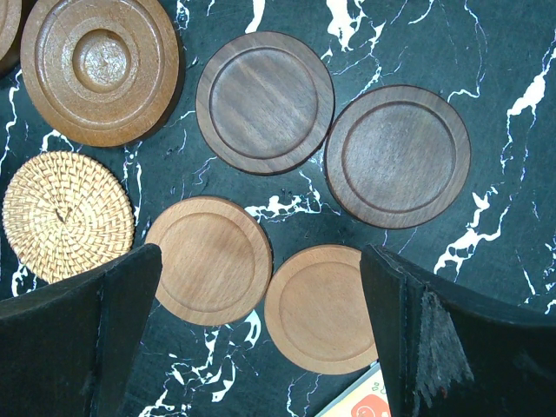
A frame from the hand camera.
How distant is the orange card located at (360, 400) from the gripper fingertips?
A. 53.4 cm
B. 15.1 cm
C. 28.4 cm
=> B
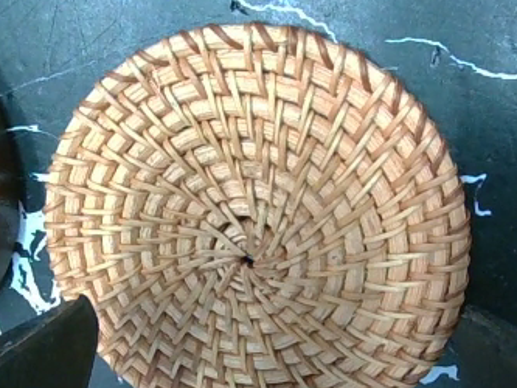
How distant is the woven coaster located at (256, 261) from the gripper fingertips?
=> 1.8 cm
